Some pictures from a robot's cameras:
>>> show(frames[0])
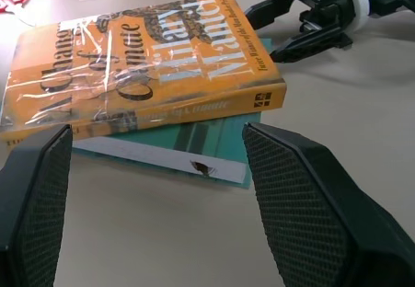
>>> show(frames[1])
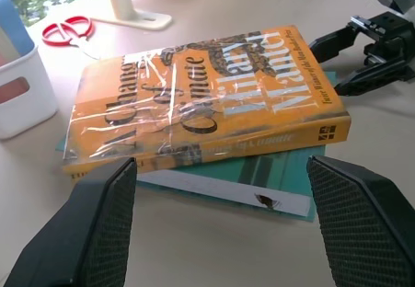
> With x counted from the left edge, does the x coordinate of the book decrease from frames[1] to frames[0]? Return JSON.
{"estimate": "yes"}
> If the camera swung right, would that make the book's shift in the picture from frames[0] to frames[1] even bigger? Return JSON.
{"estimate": "no"}
